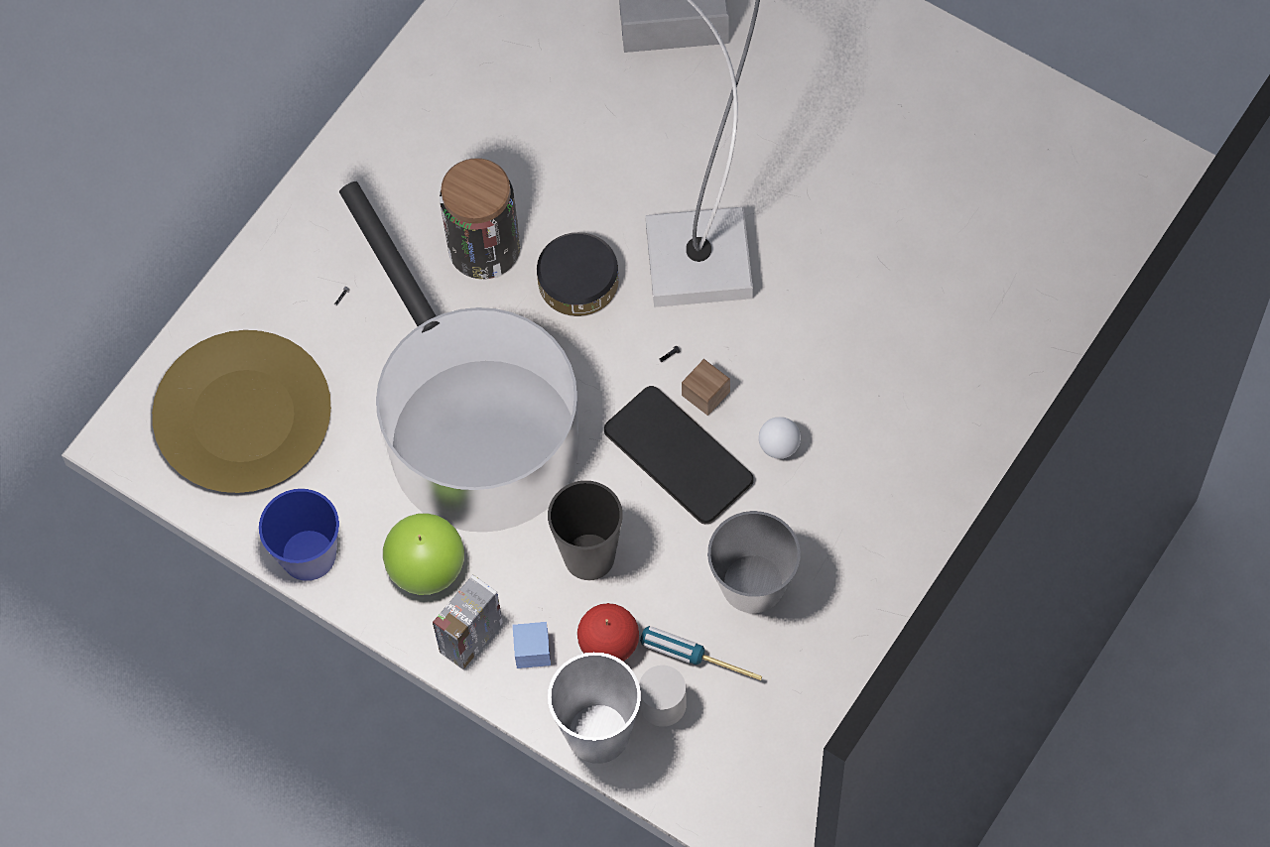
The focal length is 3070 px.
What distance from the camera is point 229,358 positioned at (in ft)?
10.448

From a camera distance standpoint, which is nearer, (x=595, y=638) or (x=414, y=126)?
(x=595, y=638)

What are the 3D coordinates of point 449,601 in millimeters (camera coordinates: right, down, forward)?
(-180, 173, 2985)

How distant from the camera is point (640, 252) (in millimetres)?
3235

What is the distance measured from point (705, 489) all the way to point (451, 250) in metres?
0.370

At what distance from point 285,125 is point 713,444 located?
134.1cm

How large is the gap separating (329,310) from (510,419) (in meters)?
0.231

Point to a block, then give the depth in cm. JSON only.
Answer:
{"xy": [531, 645], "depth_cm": 301.9}

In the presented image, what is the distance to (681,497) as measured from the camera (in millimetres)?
3108

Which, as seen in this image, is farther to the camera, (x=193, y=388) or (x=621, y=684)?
(x=193, y=388)

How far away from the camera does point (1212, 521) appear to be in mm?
3985

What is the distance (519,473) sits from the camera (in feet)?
10.264

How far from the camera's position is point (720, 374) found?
3135 mm

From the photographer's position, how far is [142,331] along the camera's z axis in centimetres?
413.8

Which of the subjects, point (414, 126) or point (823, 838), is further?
point (414, 126)

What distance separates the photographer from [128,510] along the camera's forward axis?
403.0cm

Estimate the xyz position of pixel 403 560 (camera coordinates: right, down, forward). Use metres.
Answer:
(-0.228, 0.135, 3.022)

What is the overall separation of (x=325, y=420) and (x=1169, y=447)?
92.4cm
